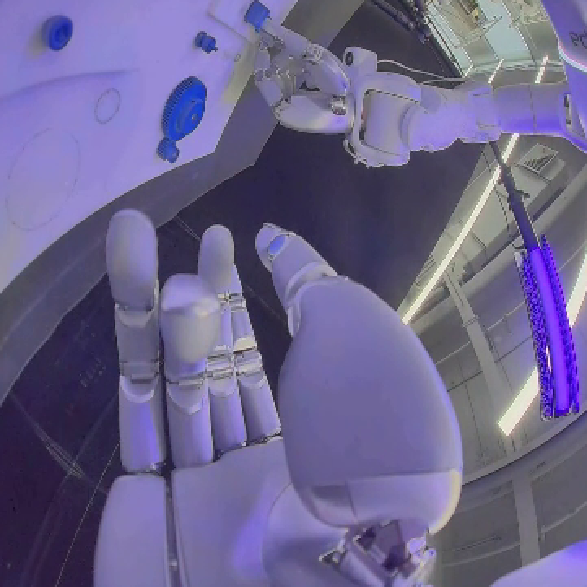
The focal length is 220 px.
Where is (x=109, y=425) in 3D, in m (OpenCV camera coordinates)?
(-0.646, 0.362, 0.543)

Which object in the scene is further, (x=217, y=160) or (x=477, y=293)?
(x=477, y=293)

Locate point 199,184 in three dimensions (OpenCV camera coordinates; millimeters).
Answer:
(-189, -180, 401)

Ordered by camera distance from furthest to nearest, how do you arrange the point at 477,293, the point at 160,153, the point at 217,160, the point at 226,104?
1. the point at 477,293
2. the point at 217,160
3. the point at 226,104
4. the point at 160,153

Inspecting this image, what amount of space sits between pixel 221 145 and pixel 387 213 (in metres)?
0.936

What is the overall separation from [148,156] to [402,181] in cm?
113.4

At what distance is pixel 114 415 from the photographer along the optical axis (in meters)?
0.572

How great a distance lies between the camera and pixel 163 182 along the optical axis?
10.45 inches

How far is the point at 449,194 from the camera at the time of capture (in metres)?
1.020

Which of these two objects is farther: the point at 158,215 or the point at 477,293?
the point at 477,293

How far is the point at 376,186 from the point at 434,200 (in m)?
0.368

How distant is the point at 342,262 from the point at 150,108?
3.604ft

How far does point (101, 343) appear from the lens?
0.556m

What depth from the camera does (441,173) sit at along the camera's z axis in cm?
97.8

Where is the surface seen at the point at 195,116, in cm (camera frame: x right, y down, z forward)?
(-11.1, -16.7, 21.0)

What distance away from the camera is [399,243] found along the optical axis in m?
1.135

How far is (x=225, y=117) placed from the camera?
1.053 ft

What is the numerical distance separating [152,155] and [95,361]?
647 millimetres

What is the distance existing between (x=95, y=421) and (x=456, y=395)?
9.218 ft

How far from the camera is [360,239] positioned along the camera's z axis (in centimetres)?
112.8

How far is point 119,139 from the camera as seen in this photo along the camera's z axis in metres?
0.138

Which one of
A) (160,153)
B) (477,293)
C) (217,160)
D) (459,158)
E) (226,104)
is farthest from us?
(477,293)

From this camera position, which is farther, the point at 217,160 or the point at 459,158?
the point at 459,158
